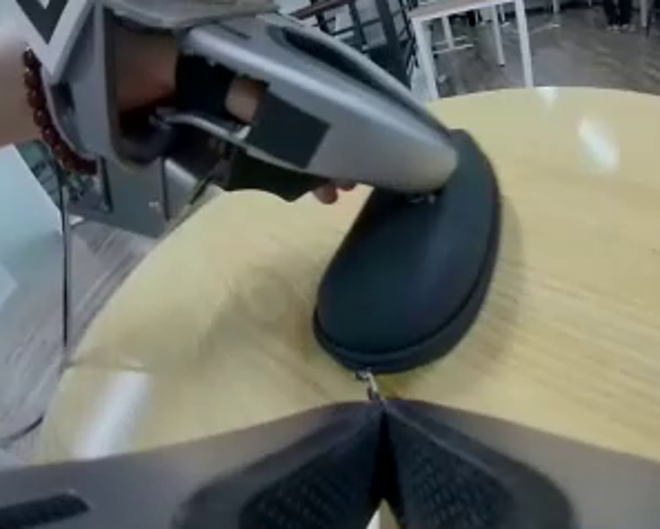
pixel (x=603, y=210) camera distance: 158 mm
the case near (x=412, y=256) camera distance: 118 mm
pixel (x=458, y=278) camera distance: 110 mm
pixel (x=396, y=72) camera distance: 2080 mm
